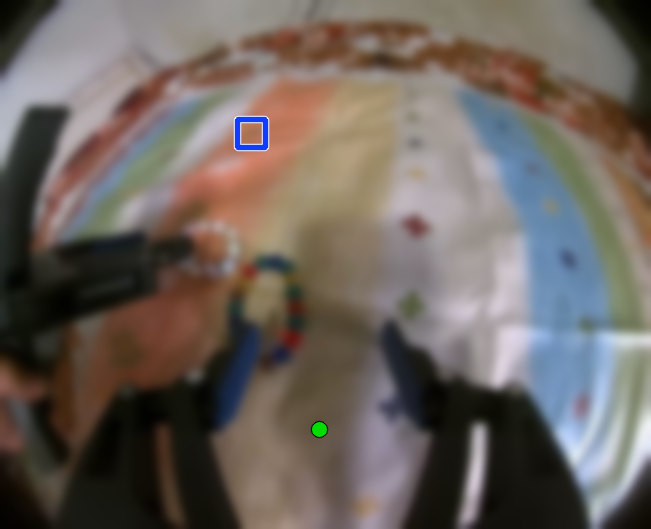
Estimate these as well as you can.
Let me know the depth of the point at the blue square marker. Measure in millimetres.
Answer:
263 mm.
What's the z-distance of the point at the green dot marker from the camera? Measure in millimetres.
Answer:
106 mm.
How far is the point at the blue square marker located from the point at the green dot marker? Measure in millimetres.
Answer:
301 mm.
